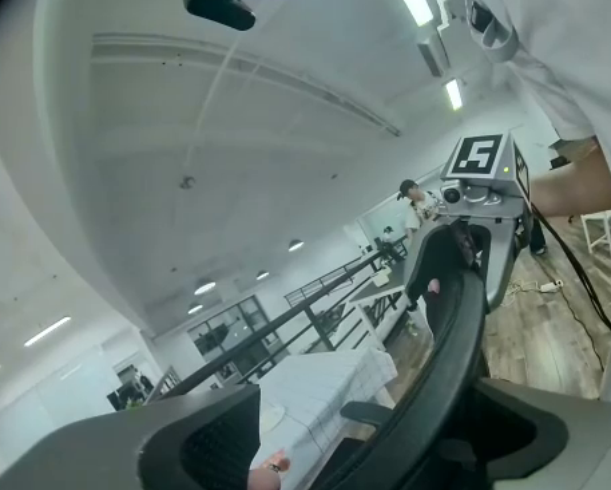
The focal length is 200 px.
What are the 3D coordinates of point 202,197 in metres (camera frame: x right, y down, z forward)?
(-1.870, -0.874, 3.656)

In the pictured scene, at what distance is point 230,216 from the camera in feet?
15.131

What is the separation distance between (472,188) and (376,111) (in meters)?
4.309

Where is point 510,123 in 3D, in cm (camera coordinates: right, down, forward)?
(435.2, -305.8, 285.0)

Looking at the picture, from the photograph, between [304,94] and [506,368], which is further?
[304,94]

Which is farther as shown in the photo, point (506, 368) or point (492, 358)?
point (492, 358)

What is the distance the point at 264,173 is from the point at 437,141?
4.152m

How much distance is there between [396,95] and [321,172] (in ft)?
7.828

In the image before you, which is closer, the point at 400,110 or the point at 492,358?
the point at 492,358

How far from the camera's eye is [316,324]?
188.7cm

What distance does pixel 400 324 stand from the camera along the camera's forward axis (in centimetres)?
243.2

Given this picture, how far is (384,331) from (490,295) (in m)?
2.522

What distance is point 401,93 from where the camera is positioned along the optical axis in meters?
3.150

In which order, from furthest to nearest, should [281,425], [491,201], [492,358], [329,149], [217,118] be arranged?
[329,149]
[217,118]
[492,358]
[281,425]
[491,201]

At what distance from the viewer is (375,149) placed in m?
5.058

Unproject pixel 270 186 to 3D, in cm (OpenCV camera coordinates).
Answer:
(-77.3, -126.9, 451.2)

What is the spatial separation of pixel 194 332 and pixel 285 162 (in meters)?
6.188

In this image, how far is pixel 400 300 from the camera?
290.0cm

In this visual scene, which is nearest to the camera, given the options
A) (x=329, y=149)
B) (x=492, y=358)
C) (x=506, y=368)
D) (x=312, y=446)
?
(x=312, y=446)

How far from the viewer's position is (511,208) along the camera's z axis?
0.535ft

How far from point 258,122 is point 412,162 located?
388.1 centimetres

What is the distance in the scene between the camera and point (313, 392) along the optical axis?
28.18 inches

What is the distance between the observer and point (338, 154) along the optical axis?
15.182ft
